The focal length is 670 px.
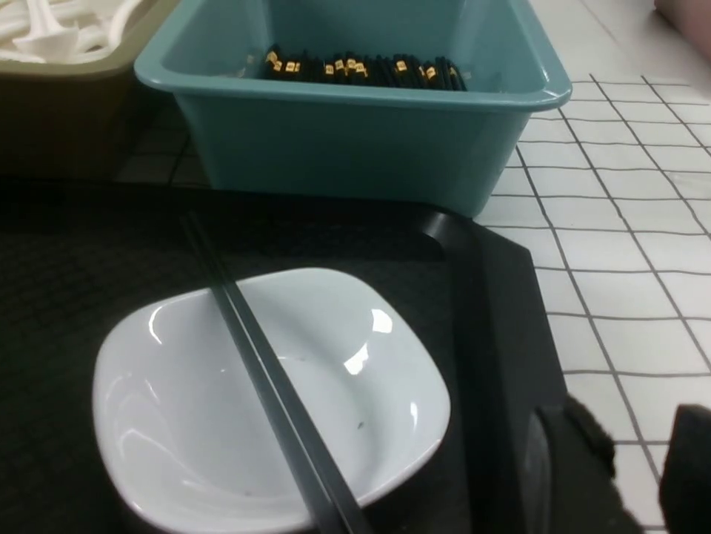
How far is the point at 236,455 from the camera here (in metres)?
0.27

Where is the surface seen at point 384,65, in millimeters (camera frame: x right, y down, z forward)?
(25, -174, 585)

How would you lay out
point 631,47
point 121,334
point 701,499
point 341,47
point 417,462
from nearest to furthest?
point 701,499
point 417,462
point 121,334
point 341,47
point 631,47

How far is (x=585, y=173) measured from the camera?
0.48 metres

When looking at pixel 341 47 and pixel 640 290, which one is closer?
pixel 640 290

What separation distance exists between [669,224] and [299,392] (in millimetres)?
279

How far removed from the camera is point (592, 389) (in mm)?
313

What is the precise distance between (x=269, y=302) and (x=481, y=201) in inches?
6.73

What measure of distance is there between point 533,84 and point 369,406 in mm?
215

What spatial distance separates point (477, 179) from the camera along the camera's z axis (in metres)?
0.40

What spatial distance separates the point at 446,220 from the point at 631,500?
184 mm

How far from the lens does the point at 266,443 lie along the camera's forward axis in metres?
0.27

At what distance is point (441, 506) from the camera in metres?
0.25

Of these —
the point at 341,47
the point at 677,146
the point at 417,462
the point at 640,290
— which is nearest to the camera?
the point at 417,462

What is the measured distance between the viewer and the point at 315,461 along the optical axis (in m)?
0.24

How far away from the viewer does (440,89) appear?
556mm

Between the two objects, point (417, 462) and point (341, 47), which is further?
point (341, 47)

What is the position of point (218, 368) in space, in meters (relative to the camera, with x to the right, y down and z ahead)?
(-0.060, 0.044, 0.293)

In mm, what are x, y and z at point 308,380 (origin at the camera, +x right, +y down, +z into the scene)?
(-21, 50, 297)

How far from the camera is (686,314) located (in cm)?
35.8

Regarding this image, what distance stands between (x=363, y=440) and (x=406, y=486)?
0.03 m

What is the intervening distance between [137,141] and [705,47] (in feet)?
1.91

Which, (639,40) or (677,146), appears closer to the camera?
(677,146)
